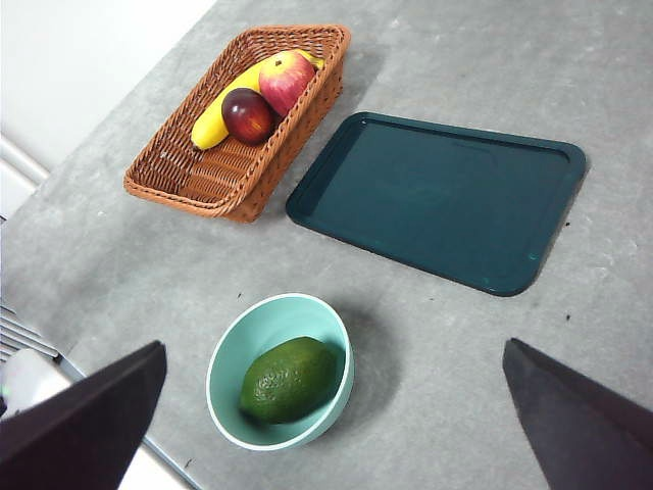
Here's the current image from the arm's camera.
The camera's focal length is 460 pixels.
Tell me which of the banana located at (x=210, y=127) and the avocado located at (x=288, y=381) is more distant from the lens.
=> banana
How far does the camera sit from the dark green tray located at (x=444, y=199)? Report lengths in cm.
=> 44.1
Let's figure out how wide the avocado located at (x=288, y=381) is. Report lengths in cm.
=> 5.6
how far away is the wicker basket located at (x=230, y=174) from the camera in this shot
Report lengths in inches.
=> 22.5
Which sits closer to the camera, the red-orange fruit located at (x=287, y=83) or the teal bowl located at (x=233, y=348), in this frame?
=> teal bowl
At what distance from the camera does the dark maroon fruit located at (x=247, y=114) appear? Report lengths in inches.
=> 21.3
